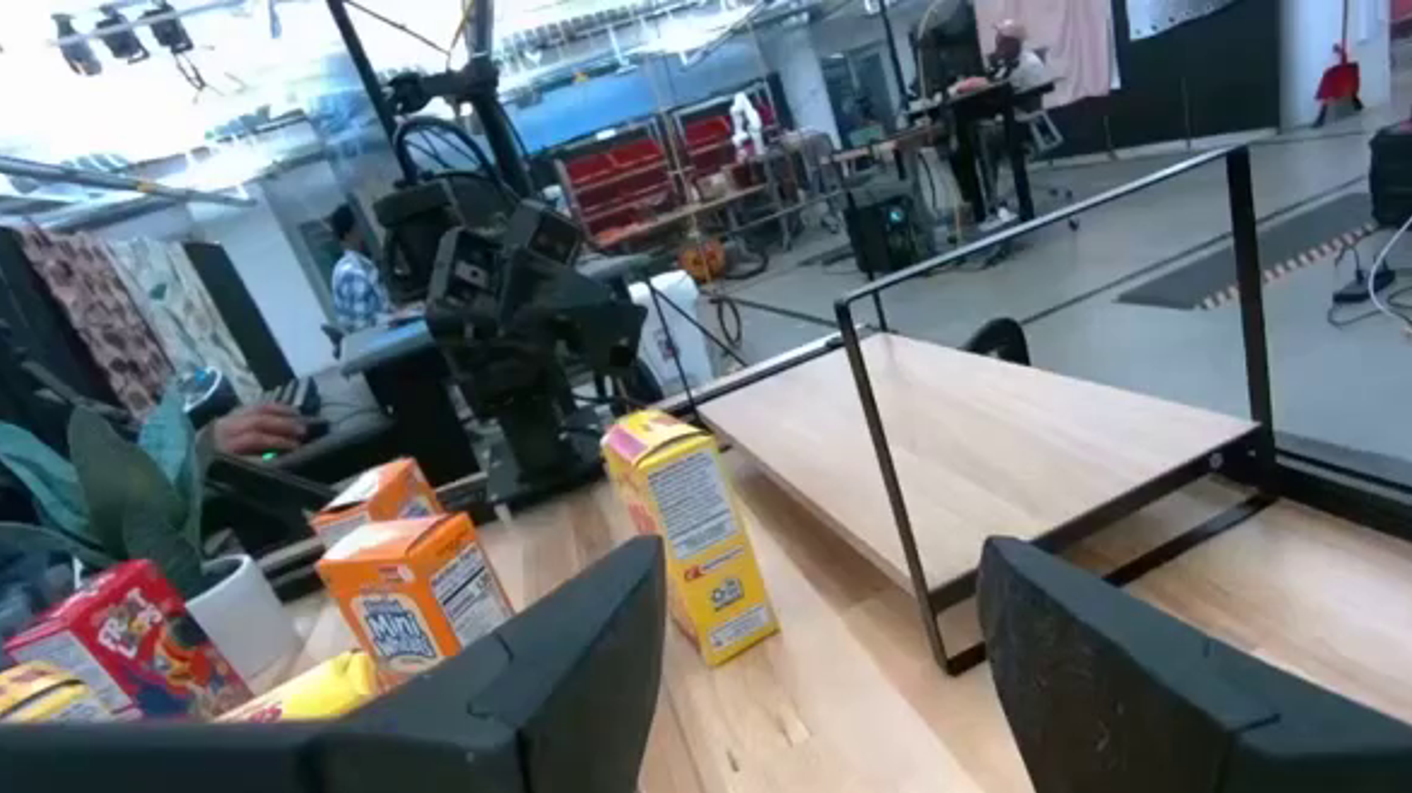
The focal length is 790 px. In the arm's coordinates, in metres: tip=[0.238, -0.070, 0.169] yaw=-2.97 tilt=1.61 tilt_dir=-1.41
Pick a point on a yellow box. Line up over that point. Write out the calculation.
Yellow box: at (661, 454)
Spot straight below the gripper: below the image
Gap right in the image ~ -0.077 m
Gap up in the image ~ 0.264 m
Image right, in the arm's axes = (cos(yaw), sin(yaw)) = (cos(-2.97), sin(-2.97)) = (-0.985, -0.171)
Image up, in the arm's axes = (-sin(yaw), cos(yaw)) = (0.171, -0.985)
Move = gap right * image right + gap up * image up = -0.077 * (-0.985, -0.171) + 0.264 * (0.171, -0.985) = (0.121, -0.247) m
New position = tip + move = (0.238, -0.070) + (0.121, -0.247) = (0.359, -0.317) m
Distance to move = sqrt(0.121**2 + (-0.247)**2) = 0.275 m
Lined up to begin with (within 0.02 m)? 0.275 >= 0.02, so no
